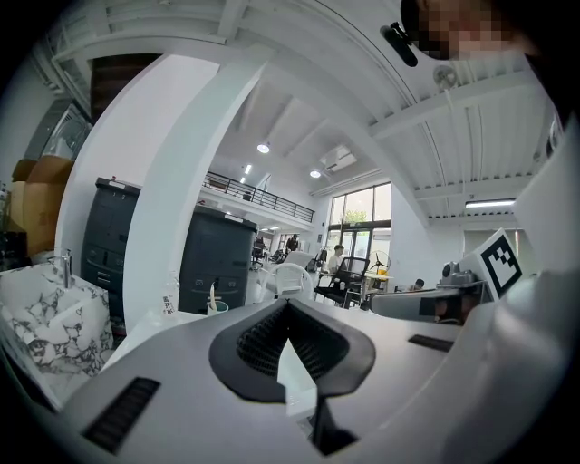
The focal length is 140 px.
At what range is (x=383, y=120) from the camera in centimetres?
113.0

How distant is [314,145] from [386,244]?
5.02 meters

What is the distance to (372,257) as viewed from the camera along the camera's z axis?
4.47 m

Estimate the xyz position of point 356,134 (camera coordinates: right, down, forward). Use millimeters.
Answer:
(820, -1167, 1319)

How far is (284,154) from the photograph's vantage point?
6.26m

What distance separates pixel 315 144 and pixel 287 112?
181.4 centimetres

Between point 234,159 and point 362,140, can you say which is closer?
point 362,140

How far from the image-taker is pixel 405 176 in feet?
5.97

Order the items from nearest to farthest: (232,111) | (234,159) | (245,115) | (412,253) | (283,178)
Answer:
1. (232,111)
2. (412,253)
3. (245,115)
4. (234,159)
5. (283,178)

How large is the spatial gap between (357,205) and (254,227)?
6.33 metres

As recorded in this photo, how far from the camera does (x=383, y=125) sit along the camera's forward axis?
1.14 m

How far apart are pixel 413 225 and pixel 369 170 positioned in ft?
9.16

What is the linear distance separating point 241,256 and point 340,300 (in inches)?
49.97

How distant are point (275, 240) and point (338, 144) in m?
5.56

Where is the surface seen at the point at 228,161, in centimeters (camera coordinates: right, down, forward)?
(-266.8, -323.4, 554.5)

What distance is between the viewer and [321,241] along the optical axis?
7.03 meters

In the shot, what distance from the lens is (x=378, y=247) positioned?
481.3 centimetres

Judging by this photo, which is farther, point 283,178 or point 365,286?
point 283,178

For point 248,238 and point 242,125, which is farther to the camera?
point 242,125

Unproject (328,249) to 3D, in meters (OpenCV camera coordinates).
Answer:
(2.097, 0.874, 6.805)

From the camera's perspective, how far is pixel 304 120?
425.3 cm

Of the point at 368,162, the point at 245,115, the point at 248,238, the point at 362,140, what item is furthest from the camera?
the point at 368,162

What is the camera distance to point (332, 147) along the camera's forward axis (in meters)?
5.11
